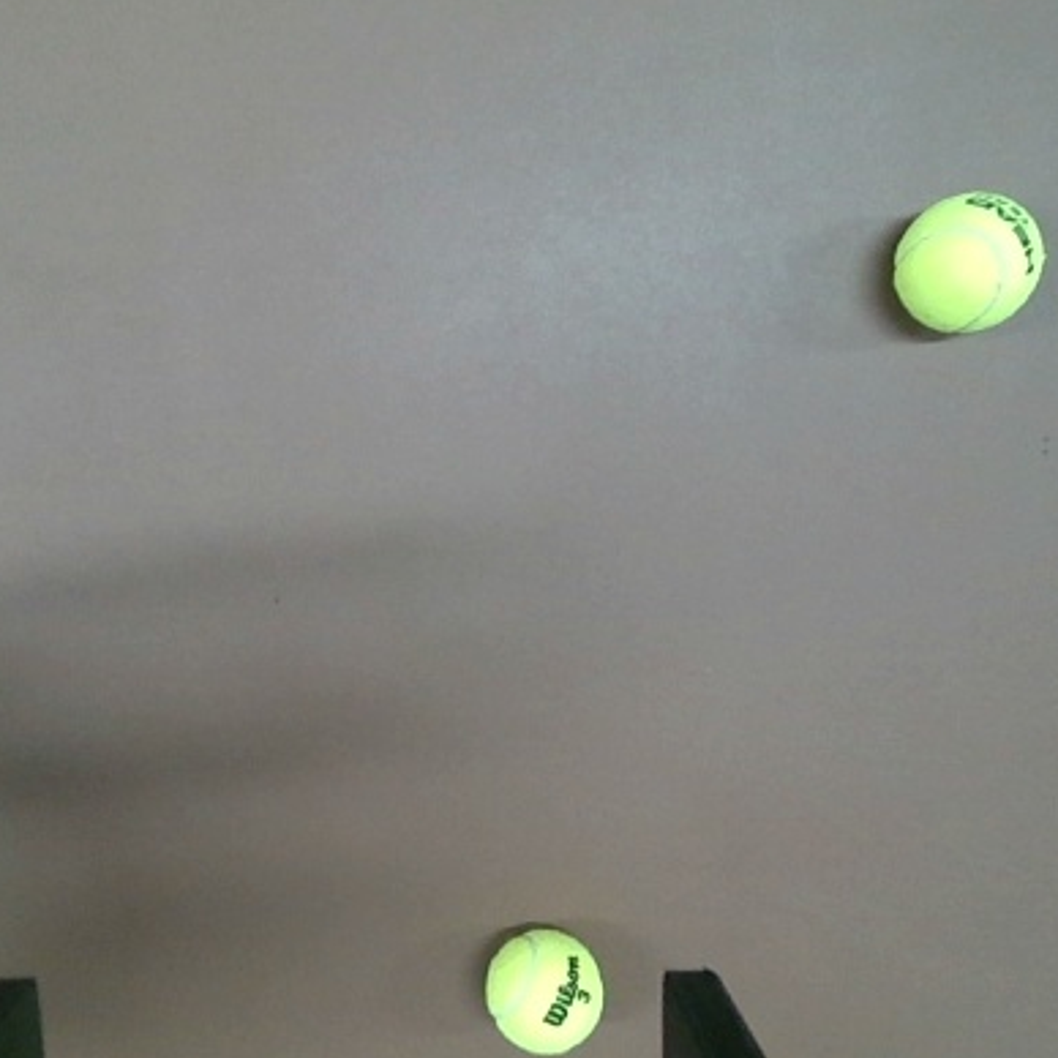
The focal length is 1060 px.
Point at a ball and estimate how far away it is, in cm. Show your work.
Position in the image: (972, 257)
Opposite edges: (920, 214), (1016, 310)
Apparent size = sqrt((1016 - 920)^2 + (310 - 214)^2) = 136 px
Physical size: about 6.6 cm
Distance from the camera = focal length * physical size / apparent size = 1060 * 6.6 / 136 = 51.4 cm
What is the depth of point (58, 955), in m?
0.661
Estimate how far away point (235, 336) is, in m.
0.576
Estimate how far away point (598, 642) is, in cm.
60.5
